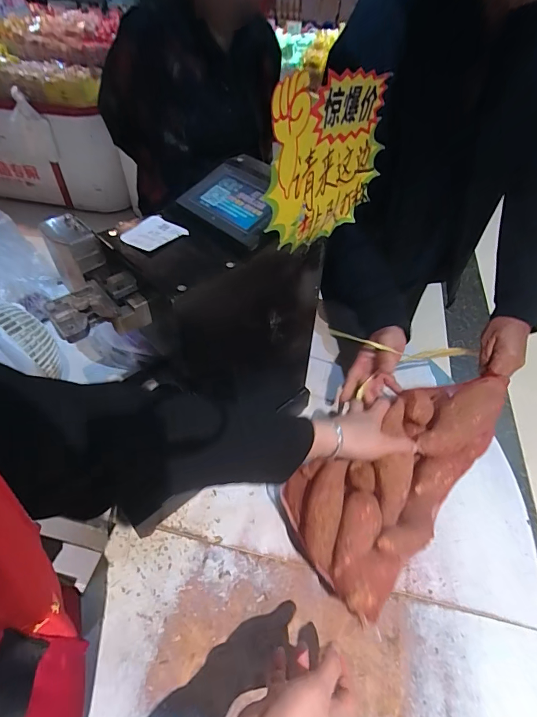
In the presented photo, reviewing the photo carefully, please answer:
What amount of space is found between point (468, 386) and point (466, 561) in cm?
25.6

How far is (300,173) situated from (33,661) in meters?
0.407

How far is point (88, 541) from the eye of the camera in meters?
0.905

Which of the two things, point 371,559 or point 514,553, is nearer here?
point 371,559

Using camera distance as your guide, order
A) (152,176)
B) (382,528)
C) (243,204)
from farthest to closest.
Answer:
(152,176)
(382,528)
(243,204)

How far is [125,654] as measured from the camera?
19.01 inches

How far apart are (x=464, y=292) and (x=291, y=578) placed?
1980 millimetres

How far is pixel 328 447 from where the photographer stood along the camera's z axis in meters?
0.459

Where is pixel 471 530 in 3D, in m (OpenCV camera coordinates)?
(0.312, 0.264, 0.591)

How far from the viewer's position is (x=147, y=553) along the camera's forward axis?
22.23 inches

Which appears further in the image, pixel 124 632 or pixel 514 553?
pixel 514 553

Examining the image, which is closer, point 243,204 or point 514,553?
point 243,204

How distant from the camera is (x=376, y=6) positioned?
1.709 ft

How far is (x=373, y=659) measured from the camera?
48.2cm

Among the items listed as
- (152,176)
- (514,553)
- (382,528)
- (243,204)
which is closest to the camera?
(243,204)

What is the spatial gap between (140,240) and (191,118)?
31.05 inches

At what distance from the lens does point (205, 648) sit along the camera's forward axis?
49.0cm

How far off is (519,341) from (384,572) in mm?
416

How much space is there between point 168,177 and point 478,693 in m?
1.475

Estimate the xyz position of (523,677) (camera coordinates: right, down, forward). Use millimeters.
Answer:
(310, 388, 467)

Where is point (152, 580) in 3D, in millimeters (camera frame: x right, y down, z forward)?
(-164, 312, 541)

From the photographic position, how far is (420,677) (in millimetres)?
470

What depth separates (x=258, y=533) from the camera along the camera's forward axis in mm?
584
